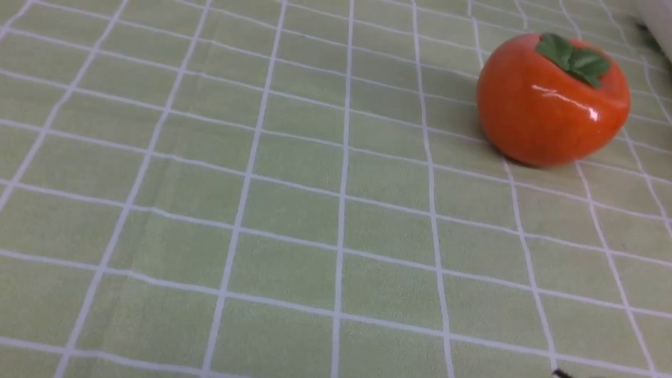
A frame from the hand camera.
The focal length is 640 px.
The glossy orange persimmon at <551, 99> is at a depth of 33.4 cm.
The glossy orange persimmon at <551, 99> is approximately 8.1 cm in width.
